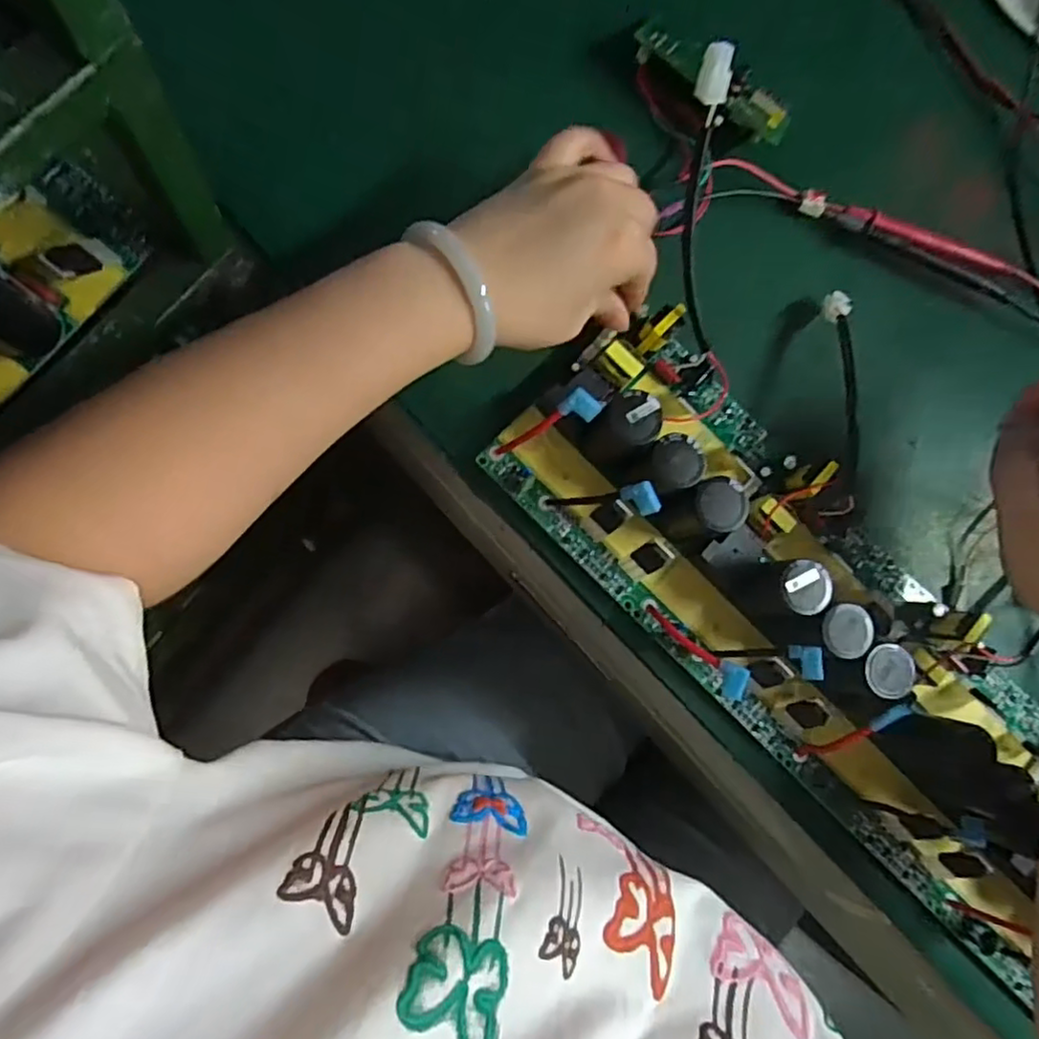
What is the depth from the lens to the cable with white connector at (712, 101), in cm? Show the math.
Edge pixels: (722, 41), (697, 344)
Physical size parallel to the image plane ≈ 15.2 cm
Size in the image = √((722 - 697)² + (344 - 41)²) = 304 px
Focal length ≈ 650 px
Distance = focal length × physical size / size in the image = 650 × 15.2 / 304 = 32.5 cm
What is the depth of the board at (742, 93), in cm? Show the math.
Edge pixels: (635, 30), (784, 131)
Physical size parallel to the image plane ≈ 11.0 cm
Size in the image = √((784 - 635)² + (131 - 30)²) = 180 px
Distance = focal length × physical size / size in the image = 650 × 11.0 / 180 = 39.7 cm
